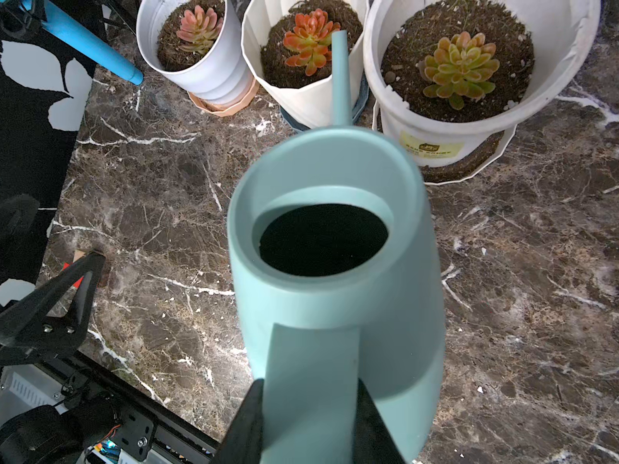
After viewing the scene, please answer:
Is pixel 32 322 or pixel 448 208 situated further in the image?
pixel 448 208

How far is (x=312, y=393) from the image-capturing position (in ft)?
0.233

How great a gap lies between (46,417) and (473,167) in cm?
65.2

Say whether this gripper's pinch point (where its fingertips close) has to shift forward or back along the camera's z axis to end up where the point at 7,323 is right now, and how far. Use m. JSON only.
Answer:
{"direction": "forward", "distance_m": 0.087}

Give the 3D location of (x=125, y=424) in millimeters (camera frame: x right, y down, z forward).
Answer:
(-314, 305, 427)

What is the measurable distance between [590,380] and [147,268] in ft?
2.060

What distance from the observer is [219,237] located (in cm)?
42.1

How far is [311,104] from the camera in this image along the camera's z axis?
0.987 ft

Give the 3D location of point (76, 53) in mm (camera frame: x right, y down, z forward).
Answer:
(-475, -339, 527)

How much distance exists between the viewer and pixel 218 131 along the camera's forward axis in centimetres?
43.7

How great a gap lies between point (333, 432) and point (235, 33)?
1.291 feet

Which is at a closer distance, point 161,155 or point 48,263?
point 161,155

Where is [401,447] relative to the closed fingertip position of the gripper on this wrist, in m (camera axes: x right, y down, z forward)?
(0.039, 0.029, 0.011)

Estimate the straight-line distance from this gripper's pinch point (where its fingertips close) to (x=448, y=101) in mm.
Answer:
275

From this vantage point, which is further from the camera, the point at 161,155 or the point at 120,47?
the point at 120,47

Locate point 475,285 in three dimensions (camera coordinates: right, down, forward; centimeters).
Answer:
(20.7, 6.2, 32.8)

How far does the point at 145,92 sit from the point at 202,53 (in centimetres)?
21.3

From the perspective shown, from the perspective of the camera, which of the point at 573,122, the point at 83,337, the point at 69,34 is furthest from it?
the point at 69,34

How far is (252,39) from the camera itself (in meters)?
0.305

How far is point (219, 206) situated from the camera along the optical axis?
0.425 m

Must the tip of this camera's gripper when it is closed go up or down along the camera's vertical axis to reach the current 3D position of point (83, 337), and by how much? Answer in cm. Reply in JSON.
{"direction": "down", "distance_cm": 3.7}

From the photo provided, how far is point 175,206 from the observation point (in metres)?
0.446

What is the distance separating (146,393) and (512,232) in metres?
0.595

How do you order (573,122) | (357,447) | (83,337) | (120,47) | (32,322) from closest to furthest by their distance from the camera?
(357,447) < (32,322) < (83,337) < (573,122) < (120,47)

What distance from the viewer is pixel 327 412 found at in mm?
68

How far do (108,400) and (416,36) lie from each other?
65.9 cm

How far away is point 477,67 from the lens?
0.805 ft
